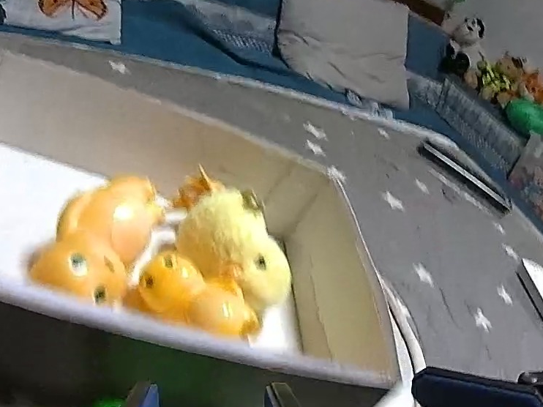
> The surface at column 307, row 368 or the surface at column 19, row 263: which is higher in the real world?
The surface at column 307, row 368.
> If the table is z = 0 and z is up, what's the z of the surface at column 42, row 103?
Approx. 1.8 inches.
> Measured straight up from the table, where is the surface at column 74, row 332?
Approx. 2.3 inches.
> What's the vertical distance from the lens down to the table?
Approx. 8.6 inches.
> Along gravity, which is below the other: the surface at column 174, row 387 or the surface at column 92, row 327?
The surface at column 174, row 387.
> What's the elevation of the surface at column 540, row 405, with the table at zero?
Approx. 4.7 inches.
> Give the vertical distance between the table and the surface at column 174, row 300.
Approx. 1.2 inches.
